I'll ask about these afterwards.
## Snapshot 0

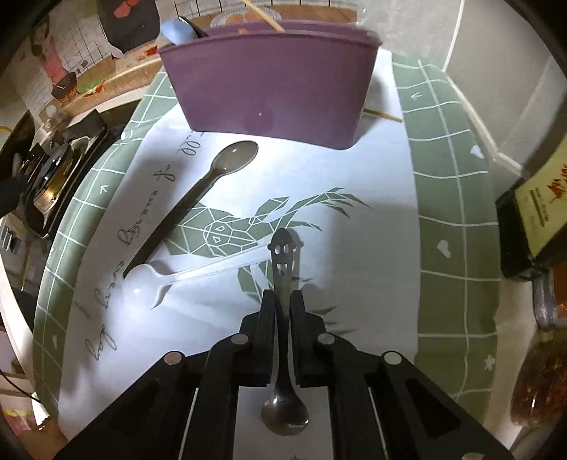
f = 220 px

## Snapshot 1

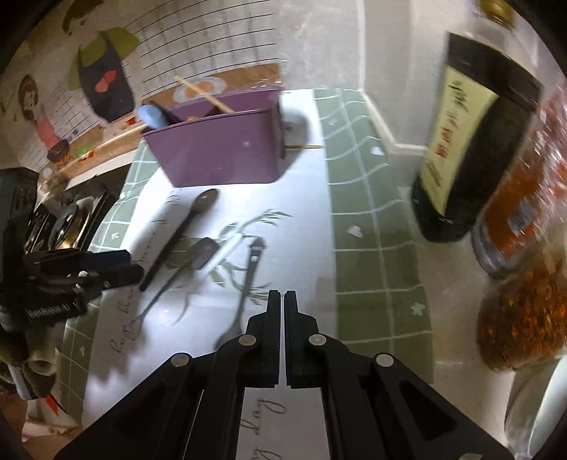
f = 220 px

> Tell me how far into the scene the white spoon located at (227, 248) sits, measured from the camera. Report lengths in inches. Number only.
9.2
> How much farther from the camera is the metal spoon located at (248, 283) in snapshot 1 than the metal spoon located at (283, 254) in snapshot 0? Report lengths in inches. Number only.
2.7
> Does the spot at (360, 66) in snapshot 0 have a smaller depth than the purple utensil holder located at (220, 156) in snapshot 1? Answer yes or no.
yes
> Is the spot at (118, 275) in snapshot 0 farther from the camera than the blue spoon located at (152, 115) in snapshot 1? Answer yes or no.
no
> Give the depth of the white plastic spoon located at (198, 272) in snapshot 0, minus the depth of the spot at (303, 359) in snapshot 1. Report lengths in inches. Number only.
2.9
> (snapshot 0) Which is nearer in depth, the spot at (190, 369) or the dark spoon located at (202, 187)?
spot at (190, 369)
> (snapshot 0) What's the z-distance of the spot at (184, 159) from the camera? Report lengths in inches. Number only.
7.5
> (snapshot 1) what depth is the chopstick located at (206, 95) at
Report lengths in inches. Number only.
9.4
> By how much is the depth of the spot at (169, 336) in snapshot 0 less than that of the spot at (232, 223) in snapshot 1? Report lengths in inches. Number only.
5.0
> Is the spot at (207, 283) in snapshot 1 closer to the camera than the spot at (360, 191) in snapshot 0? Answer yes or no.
no
